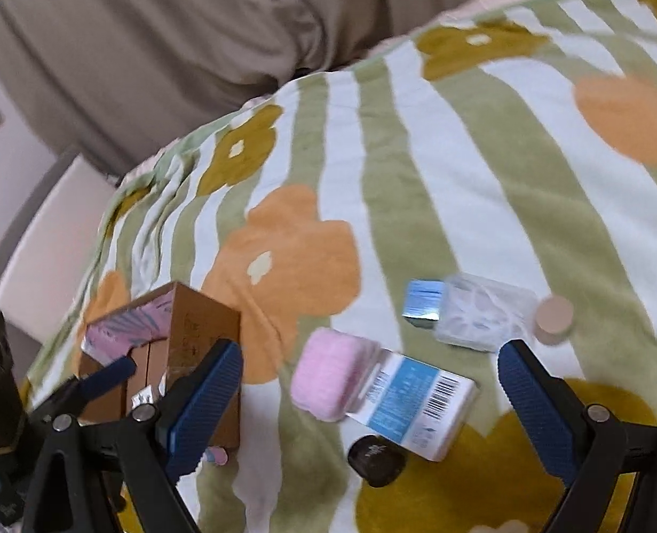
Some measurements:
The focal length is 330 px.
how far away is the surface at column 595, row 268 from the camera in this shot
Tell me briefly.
7.8 inches, roughly.
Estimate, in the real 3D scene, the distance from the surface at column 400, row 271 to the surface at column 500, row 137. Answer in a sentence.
I'd say 6.6 inches.
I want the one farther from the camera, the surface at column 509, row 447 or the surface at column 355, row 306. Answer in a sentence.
I think the surface at column 355, row 306.
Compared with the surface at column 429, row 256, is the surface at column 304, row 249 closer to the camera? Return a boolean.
false
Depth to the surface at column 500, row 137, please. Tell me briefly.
10.6 inches or so.
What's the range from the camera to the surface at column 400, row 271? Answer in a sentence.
The camera is 12.1 inches from the surface at column 400, row 271.
